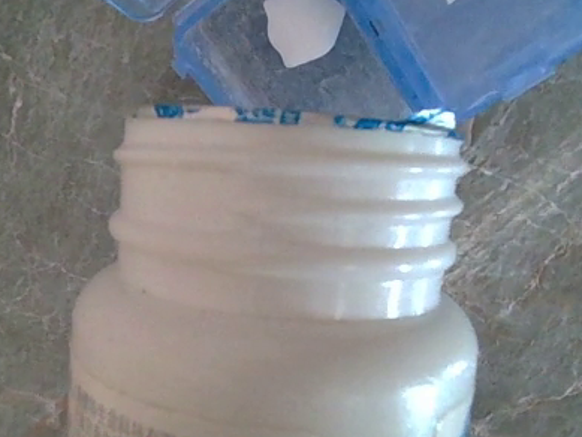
1. Let me know the depth of point (168, 57). (Unit: inches) Roughly is fine. Number only.
5
2. distance from camera to the white bottle @ (273, 391) in inches? Roughly is fine. Number only.
2
3. Compute the depth of point (555, 6) in camera coordinates. (Unit: inches) Roughly is fine. Number only.
4
4. What's the camera depth reading for point (75, 213) in inches? Roughly is fine. Number only.
5
5. If you measured straight from the white bottle @ (273, 391) to point (54, 270) with a ruler, what would you get in inches? Roughly is fine. Number only.
4
6. I wonder if point (265, 23) is further away from the camera than point (518, 246).
no
7. Quick sanity check: point (54, 270) more than 3 inches out from the camera?
yes
8. Range to point (578, 418) in inches? Roughly is fine. Number only.
6
